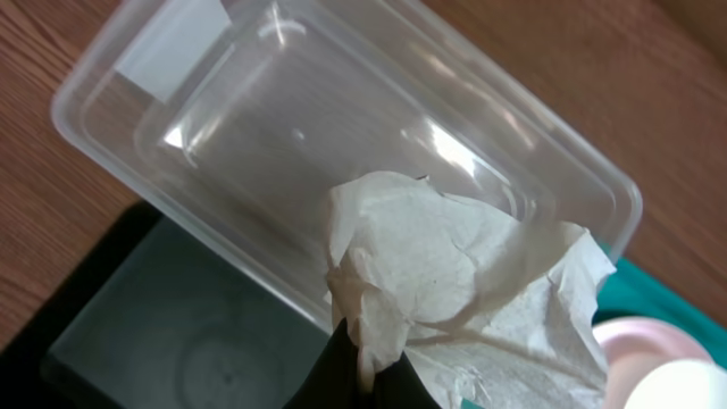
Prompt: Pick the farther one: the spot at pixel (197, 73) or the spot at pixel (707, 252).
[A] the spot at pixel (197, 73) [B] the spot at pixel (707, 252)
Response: B

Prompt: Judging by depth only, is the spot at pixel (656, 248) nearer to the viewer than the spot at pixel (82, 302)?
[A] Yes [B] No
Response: B

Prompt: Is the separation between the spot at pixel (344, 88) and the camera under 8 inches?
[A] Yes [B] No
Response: B

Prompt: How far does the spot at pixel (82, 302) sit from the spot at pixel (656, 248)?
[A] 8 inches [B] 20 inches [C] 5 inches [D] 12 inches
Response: B

